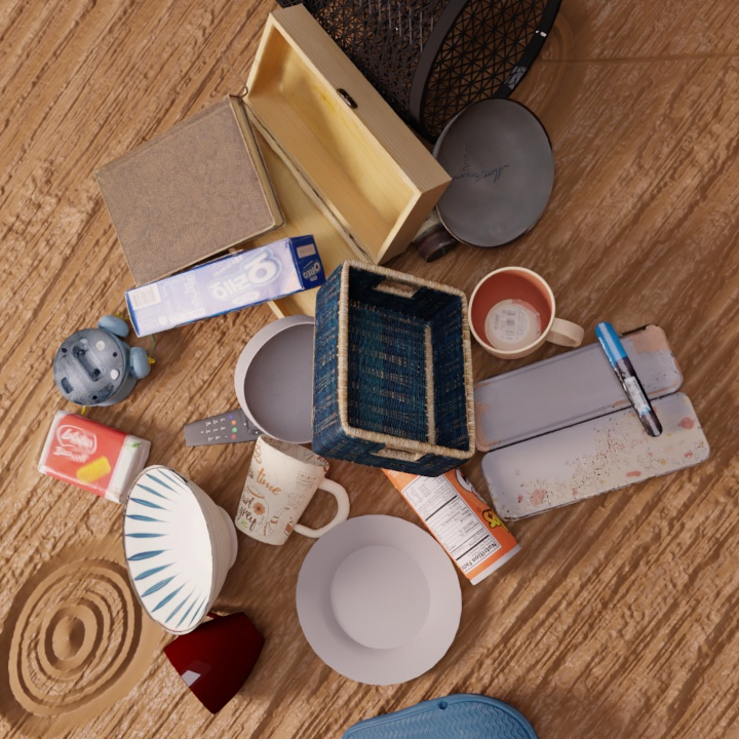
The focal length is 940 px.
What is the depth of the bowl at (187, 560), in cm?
100.1
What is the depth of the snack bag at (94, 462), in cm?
107.4
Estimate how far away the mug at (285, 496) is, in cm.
100.4
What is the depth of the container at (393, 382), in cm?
92.1
